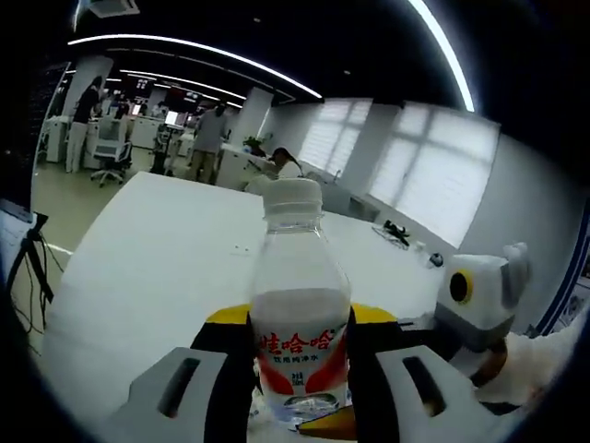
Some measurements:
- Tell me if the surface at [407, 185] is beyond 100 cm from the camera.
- yes
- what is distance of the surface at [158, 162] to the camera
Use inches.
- roughly 120.1 in
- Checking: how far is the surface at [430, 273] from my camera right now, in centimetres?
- roughly 113.8 cm
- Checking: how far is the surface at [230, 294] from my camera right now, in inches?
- roughly 15.6 in
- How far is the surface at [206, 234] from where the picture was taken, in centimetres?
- roughly 56.3 cm
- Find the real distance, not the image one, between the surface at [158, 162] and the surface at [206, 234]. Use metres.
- roughly 3.801 m
